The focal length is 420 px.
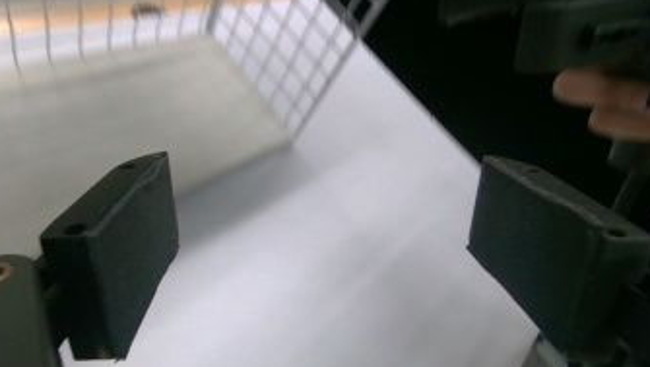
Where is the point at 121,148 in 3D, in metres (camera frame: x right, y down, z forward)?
(-0.158, -0.027, 0.316)

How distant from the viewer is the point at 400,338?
354mm

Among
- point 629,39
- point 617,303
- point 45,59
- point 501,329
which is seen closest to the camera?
point 617,303

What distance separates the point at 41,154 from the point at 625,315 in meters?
0.331

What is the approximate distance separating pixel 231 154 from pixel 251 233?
7.2 centimetres

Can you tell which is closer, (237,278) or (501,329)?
(237,278)

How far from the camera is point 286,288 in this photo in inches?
13.08

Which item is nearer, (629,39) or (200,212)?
(629,39)

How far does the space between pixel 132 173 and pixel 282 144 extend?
1.042 ft

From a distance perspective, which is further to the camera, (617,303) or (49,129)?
(49,129)

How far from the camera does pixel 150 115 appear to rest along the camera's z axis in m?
0.345

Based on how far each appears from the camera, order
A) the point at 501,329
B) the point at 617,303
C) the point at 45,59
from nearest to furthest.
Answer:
the point at 617,303, the point at 45,59, the point at 501,329

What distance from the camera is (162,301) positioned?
0.929ft

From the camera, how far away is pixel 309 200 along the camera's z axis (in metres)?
0.395

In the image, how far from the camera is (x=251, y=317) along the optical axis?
0.306m

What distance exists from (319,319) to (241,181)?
136 mm

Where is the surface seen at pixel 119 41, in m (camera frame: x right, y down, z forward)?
(-0.189, -0.130, 0.375)

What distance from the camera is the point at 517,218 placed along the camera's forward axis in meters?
0.097

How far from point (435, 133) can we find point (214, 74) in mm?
291

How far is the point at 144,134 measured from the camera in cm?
33.2

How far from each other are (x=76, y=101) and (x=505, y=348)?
1.415 ft

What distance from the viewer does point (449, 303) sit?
0.400 m

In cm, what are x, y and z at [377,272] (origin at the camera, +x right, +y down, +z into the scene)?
(4.7, 8.1, 38.2)
